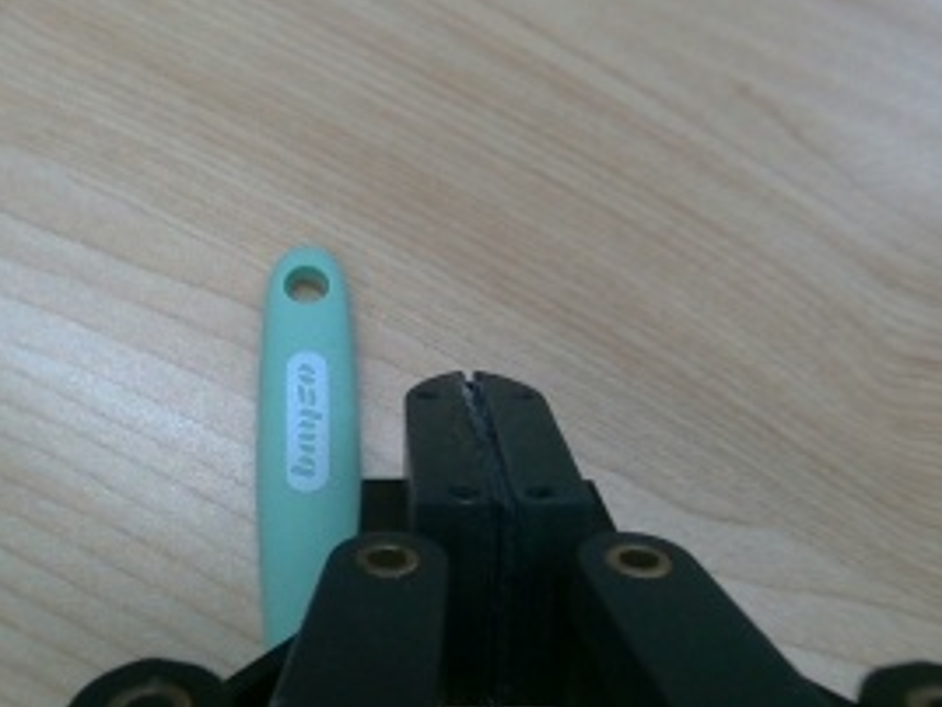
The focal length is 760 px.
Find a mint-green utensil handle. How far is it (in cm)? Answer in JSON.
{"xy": [306, 404], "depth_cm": 13.0}
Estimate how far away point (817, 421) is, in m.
0.147
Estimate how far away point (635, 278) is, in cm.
15.4
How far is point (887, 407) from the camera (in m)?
0.150
